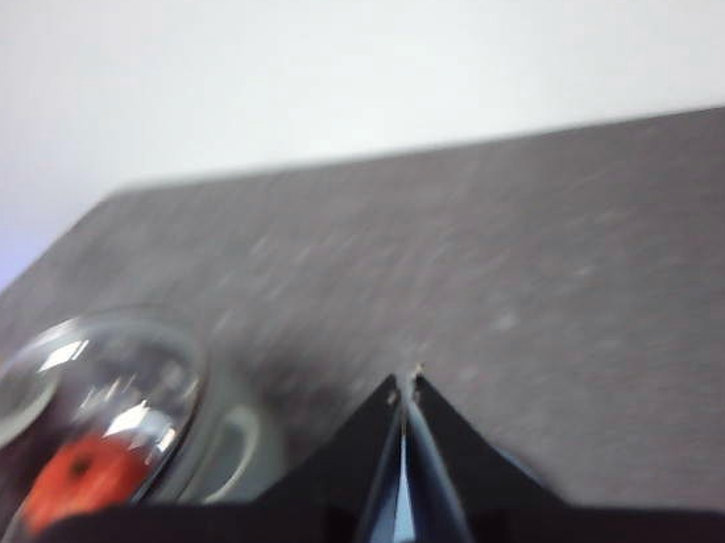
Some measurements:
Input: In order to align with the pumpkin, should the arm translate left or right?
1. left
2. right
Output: 1
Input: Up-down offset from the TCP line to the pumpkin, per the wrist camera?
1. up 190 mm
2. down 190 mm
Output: 2
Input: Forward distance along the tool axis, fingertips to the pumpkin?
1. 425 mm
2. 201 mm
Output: 2
